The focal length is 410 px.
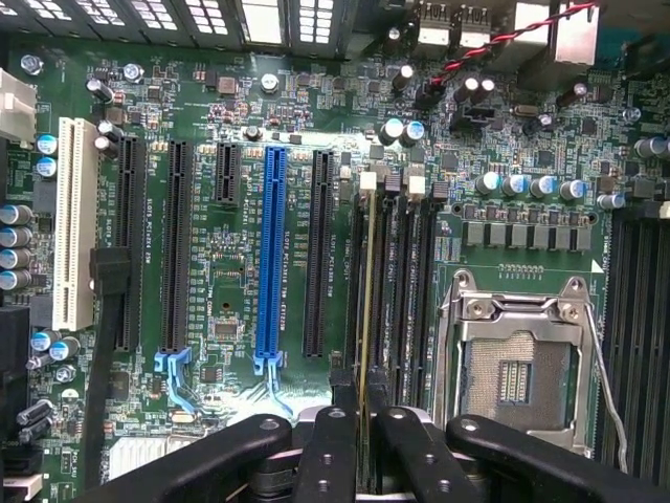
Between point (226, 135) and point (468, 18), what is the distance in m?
0.114

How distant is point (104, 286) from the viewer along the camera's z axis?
15.6cm

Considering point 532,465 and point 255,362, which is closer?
point 532,465

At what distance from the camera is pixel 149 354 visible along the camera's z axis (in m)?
0.182

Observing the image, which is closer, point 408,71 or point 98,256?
point 98,256

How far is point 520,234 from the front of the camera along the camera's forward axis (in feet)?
0.610

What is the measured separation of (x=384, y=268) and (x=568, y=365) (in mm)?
101

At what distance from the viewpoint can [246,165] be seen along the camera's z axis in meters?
0.183

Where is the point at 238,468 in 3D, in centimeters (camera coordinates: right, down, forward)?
(-2.1, 4.7, 9.0)

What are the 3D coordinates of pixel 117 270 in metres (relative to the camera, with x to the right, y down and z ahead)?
(-0.084, 0.006, 0.160)

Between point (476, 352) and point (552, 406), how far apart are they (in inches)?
1.83

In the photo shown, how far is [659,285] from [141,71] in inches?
10.16

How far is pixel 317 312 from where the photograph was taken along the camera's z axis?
0.183 metres

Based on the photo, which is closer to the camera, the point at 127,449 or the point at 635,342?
the point at 127,449

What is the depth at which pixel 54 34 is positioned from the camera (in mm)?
175

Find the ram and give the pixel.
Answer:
(366,283)

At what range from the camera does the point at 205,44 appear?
7.00 inches

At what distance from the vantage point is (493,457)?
0.092 m
